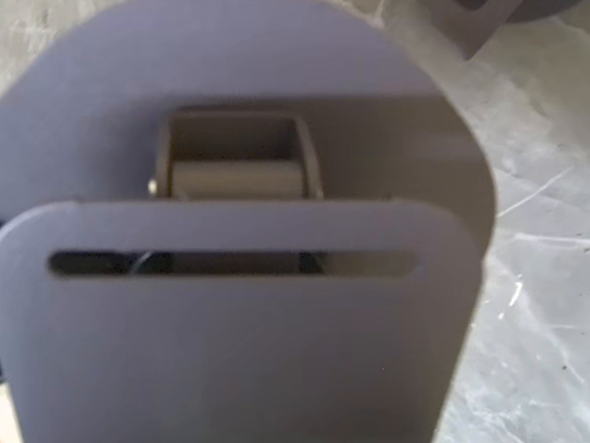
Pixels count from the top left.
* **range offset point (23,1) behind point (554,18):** 5.9 cm
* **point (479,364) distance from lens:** 22.2 cm
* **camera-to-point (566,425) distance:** 21.5 cm
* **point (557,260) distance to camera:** 21.5 cm
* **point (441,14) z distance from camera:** 20.7 cm
